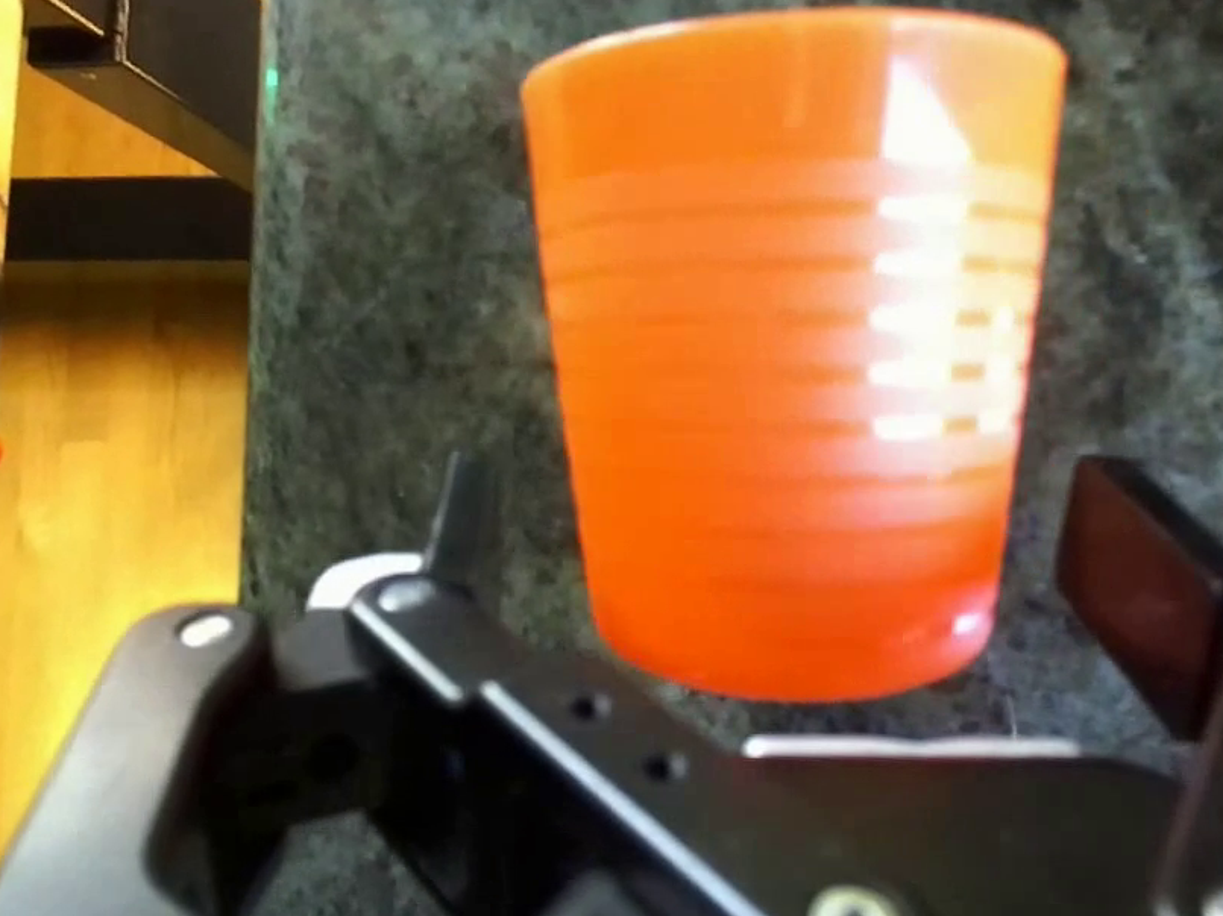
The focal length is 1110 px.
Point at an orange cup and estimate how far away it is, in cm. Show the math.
Location: (795, 156)
Opposite edges: (793, 11), (793, 699)
Apparent size = 699 − 11 = 688 px
Physical size ≈ 7.9 cm
Distance = focal length × physical size ÷ apparent size = 1110 × 7.9 ÷ 688 = 12.7 cm
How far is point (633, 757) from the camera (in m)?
0.086
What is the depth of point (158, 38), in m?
0.580
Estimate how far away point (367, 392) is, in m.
0.213
